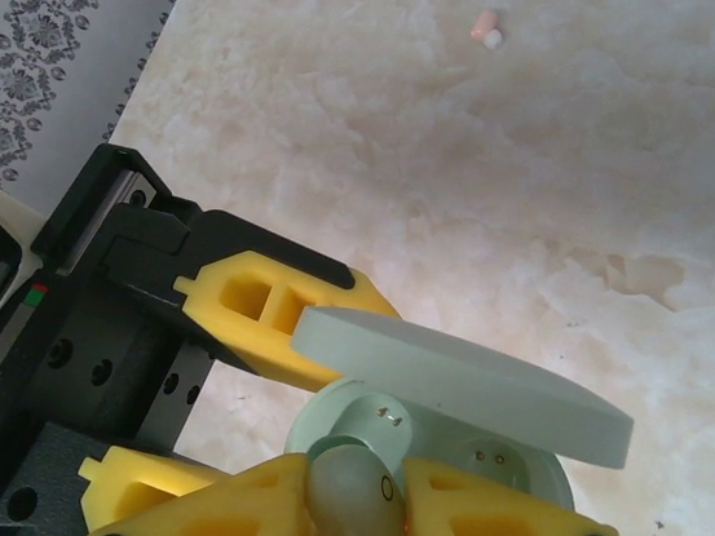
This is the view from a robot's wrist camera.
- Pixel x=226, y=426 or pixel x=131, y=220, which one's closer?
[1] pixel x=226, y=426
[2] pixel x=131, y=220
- 2
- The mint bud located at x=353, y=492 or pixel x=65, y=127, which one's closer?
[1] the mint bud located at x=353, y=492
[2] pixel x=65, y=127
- 1
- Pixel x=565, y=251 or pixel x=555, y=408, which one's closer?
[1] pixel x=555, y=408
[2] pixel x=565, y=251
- 1
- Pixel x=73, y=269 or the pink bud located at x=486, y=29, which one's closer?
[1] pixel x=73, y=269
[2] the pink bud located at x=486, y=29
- 1
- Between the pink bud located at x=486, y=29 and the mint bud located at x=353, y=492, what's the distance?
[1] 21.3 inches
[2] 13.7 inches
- 2
